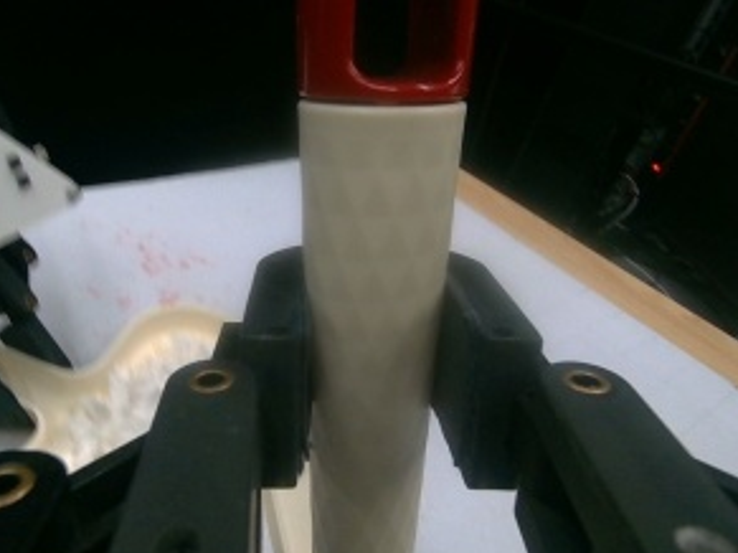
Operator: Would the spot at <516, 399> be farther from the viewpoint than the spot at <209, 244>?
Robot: No
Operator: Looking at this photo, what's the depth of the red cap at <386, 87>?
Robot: 7.0cm
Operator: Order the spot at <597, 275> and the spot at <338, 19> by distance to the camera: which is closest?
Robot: The spot at <338, 19>
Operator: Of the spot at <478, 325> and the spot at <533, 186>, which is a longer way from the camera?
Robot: The spot at <533, 186>
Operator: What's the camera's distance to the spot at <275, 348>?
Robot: 7.4cm
